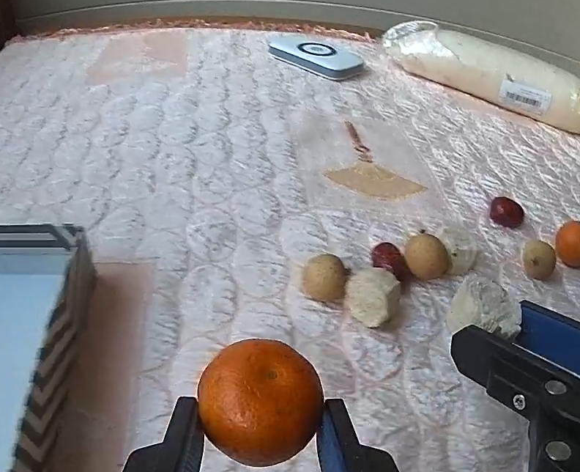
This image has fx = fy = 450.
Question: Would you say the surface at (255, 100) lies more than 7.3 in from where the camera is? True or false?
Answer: True

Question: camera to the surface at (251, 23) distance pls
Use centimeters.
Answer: It's about 56.7 cm away.

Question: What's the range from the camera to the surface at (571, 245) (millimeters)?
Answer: Roughly 277 mm.

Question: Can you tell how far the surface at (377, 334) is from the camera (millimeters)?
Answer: Estimated at 224 mm.

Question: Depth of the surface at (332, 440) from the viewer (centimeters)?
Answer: The camera is 9.7 cm from the surface at (332, 440).

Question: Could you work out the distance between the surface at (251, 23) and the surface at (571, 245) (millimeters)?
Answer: About 480 mm.

